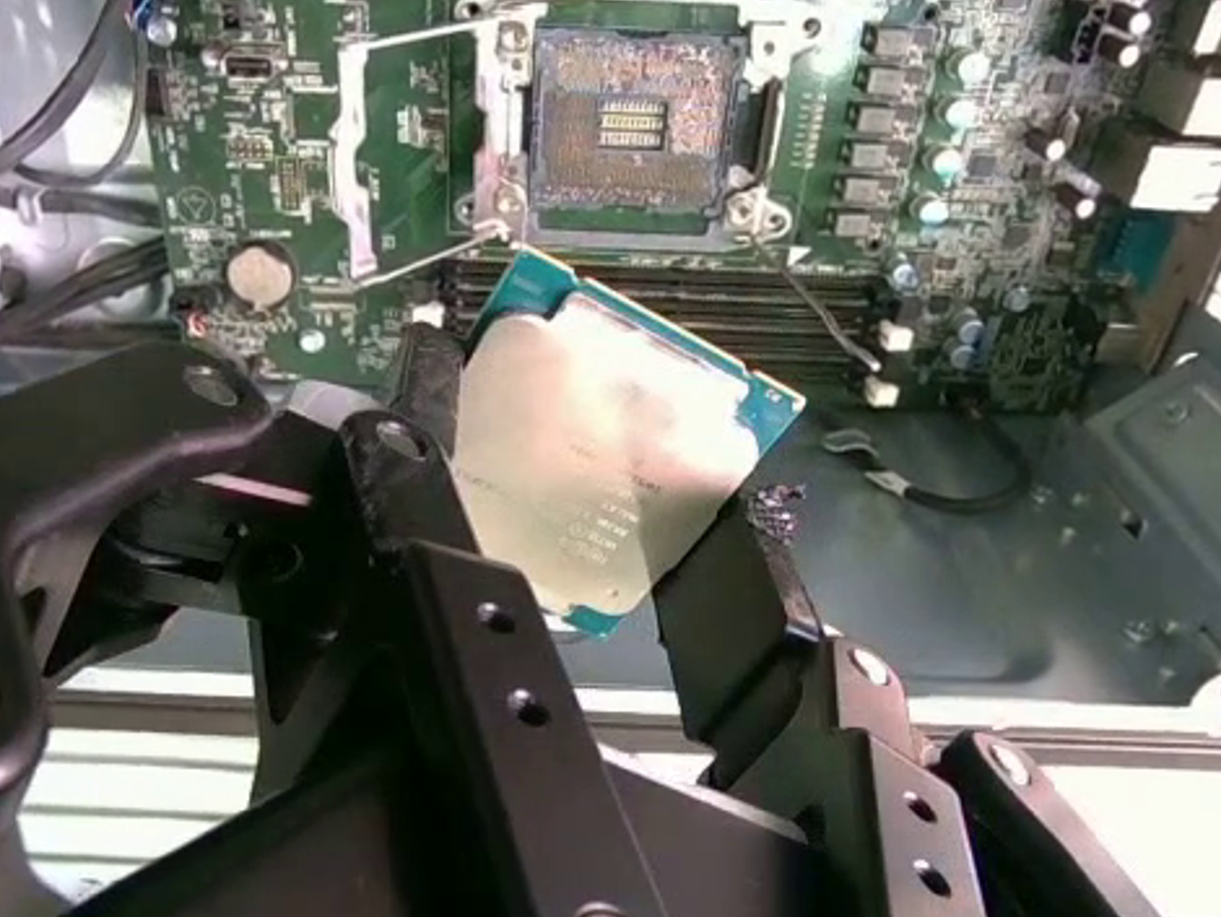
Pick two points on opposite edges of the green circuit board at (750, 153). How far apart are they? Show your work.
True size ≈ 27.9 cm
Edge pixels: (154, 153), (1092, 153)
Size in the image = 1092 - 154 = 938 px
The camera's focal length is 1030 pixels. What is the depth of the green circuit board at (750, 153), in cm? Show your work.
Distance from the camera = focal length · true size / size in the image = 1030 · 27.9 / 938 = 30.6 cm
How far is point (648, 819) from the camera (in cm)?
8.5
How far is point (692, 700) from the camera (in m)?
0.14
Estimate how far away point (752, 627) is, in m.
0.13
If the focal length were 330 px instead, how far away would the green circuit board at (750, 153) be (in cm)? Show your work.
Distance from the camera = focal length · true size / size in the image = 330 · 27.9 / 938 = 9.8 cm
